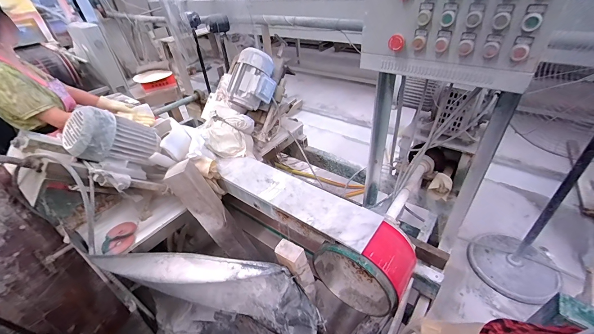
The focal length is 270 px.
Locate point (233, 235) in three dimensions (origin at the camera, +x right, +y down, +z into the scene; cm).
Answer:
(-24.1, 26.0, 102.1)

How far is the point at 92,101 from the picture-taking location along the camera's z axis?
1.308 meters

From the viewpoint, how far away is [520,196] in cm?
179.5

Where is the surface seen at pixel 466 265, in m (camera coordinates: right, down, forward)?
(0.916, 0.534, 1.446)

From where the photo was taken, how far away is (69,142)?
73.8cm

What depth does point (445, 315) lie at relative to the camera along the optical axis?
49.63 inches

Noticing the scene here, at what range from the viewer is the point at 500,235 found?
1.563m

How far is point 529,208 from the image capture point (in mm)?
1740

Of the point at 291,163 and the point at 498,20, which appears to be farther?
the point at 291,163

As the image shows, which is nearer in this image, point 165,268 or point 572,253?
point 165,268

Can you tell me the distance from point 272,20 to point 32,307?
2272 millimetres

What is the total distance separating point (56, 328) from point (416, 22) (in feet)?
4.955

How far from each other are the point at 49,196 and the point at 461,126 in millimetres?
1486

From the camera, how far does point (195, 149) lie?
3.044 feet

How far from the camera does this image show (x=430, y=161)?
1.165 metres

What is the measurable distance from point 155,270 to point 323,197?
0.573 metres

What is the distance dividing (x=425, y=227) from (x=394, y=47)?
0.843m

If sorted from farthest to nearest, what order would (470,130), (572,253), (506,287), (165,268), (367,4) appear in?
(572,253) > (506,287) > (470,130) > (165,268) > (367,4)

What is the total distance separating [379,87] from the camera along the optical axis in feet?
3.090

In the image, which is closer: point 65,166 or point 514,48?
point 514,48

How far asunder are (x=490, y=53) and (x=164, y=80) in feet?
6.599

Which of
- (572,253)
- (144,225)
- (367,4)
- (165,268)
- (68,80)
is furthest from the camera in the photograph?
(68,80)

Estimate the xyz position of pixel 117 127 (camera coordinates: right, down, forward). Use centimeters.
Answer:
(-52.3, -11.6, 78.0)
